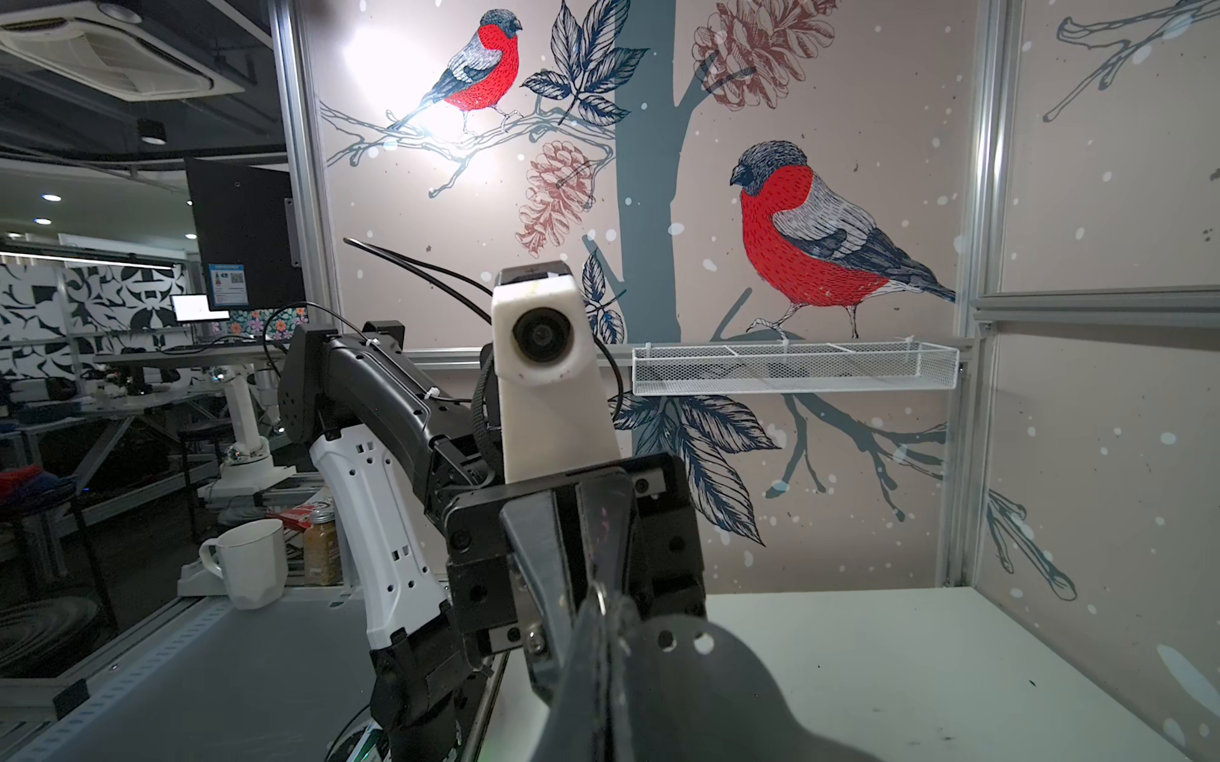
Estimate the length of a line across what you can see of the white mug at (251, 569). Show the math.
Actual size ≈ 12.4 cm
Edge pixels: (236, 527), (265, 605)
Size in the image = √((265 − 236)² + (605 − 527)²) = 83 px
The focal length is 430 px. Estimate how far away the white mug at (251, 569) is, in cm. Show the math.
Depth = focal length × actual size / size in the image = 430 × 12.4 / 83 = 64.2 cm
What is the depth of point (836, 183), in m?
0.67
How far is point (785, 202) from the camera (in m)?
0.68
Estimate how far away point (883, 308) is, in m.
0.69
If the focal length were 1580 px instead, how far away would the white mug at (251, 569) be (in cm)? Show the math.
Depth = focal length × actual size / size in the image = 1580 × 12.4 / 83 = 236.0 cm
